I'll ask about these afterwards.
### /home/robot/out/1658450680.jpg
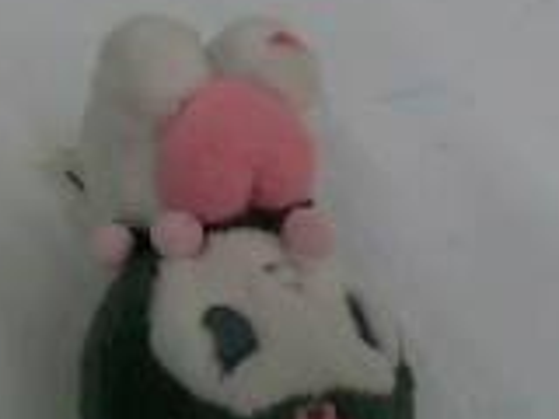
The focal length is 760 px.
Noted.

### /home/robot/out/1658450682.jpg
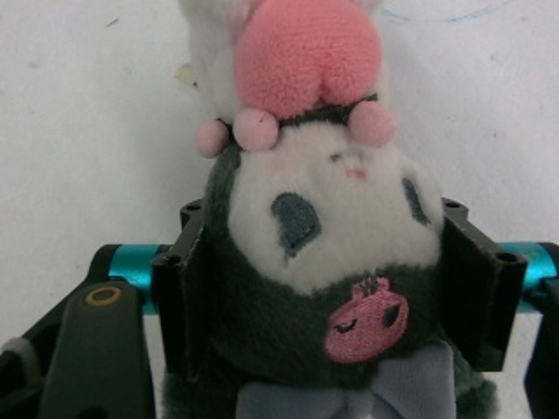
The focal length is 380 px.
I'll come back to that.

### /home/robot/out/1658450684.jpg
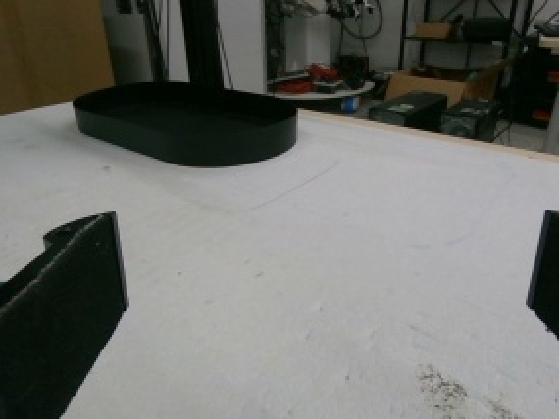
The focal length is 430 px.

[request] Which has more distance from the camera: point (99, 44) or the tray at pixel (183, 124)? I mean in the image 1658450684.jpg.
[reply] Point (99, 44)
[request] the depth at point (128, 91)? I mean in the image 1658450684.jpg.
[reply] About 57.4 centimetres
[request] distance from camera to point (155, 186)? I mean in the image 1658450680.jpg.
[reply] About 13.6 centimetres
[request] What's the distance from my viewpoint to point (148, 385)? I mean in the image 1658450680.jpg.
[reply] About 12.2 centimetres
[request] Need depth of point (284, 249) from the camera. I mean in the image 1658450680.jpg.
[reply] About 13.8 centimetres
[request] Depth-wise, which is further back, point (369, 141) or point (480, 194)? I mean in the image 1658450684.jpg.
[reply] Point (369, 141)
